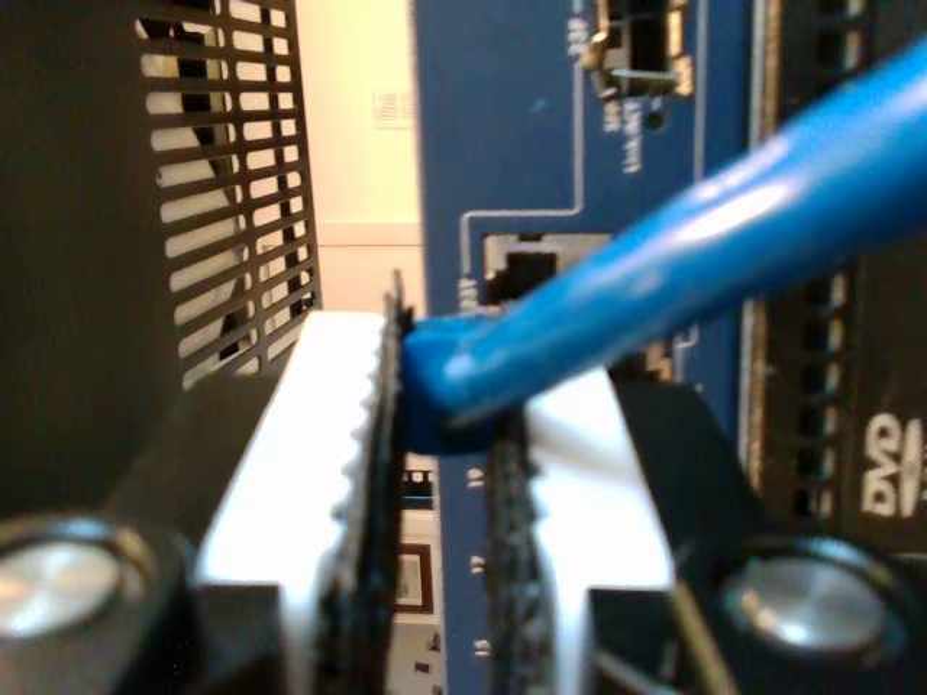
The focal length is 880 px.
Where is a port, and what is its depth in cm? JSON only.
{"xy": [632, 57], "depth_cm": 11.6}
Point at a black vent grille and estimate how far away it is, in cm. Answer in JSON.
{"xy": [217, 58], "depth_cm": 40.9}
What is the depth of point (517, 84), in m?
0.119
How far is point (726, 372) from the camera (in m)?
0.124
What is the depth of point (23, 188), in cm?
28.1
